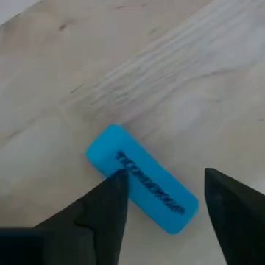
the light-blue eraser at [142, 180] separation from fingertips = 1.2 cm
